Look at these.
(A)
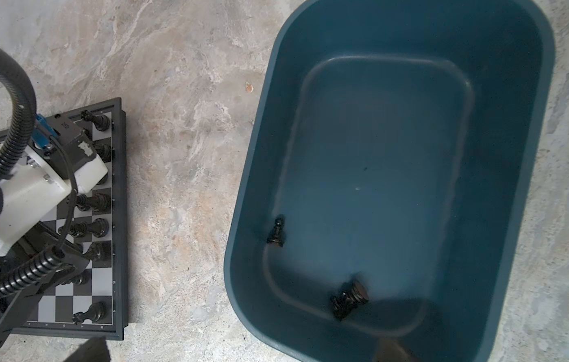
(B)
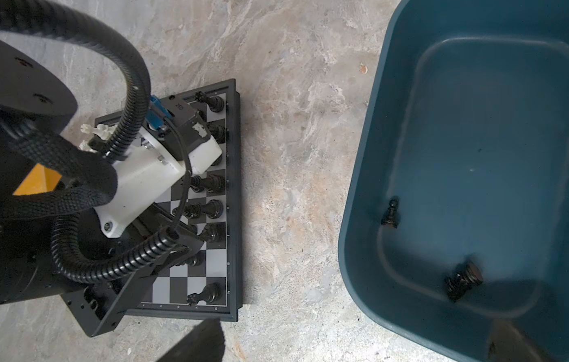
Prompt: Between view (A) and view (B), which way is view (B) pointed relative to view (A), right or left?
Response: left

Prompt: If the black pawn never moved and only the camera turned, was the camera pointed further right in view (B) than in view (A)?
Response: no

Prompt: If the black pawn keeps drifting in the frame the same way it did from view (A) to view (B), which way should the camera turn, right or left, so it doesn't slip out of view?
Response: right

